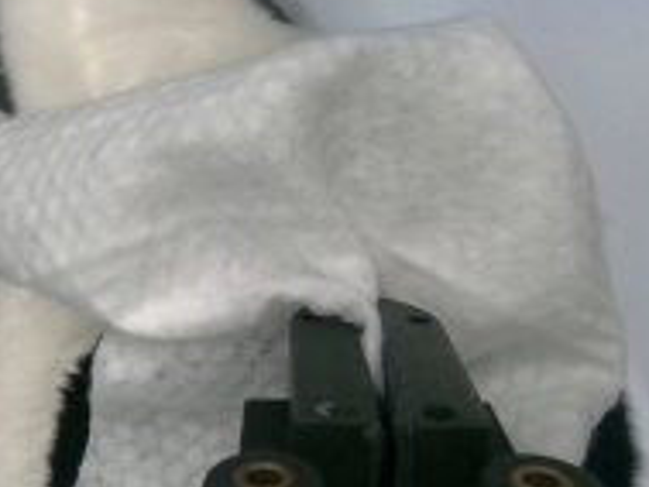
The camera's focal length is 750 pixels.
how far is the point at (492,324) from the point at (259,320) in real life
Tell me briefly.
I'd say 37 millimetres.

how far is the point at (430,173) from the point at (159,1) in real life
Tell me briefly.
I'd say 82 millimetres.

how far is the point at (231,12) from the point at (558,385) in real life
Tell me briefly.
I'd say 107 millimetres.

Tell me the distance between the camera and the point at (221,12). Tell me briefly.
About 169 millimetres from the camera.

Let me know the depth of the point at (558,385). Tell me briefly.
It's about 118 millimetres away.

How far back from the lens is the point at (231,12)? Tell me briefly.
I'd estimate 170 millimetres.

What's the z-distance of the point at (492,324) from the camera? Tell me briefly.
Close to 118 millimetres.

